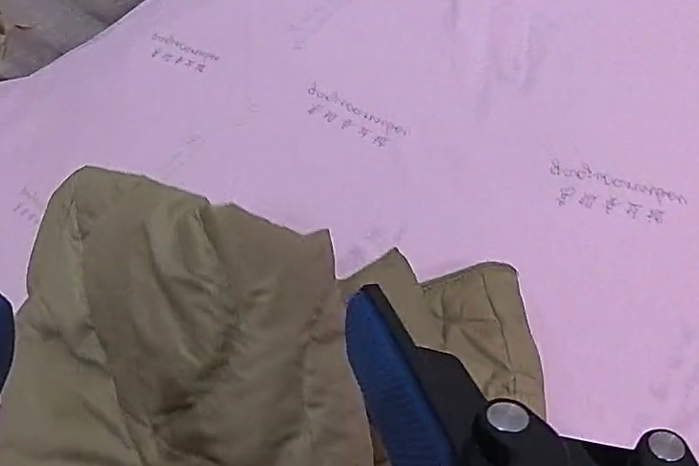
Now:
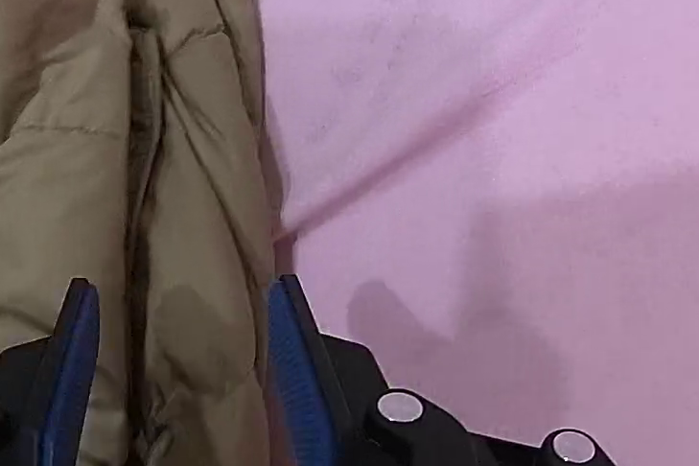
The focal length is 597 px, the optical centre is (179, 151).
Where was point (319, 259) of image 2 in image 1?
out of view
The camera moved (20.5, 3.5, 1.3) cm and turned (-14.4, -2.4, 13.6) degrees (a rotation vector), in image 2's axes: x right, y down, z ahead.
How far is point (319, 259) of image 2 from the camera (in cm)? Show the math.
Match in image 1: out of view, so can't triangulate
Estimated depth: about 18.1 cm
